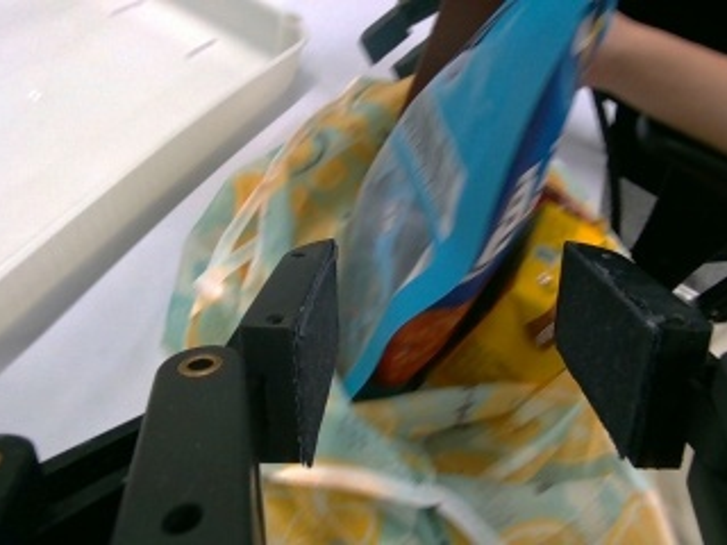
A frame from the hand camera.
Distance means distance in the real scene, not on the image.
A straight line from the point at (644,309) to the point at (189,207) would be 10.6 inches long.
The image puts the point at (603,378) at a depth of 3.3 inches.
Out of the point at (189,207) and the point at (362,496), the one further from the camera is the point at (189,207).
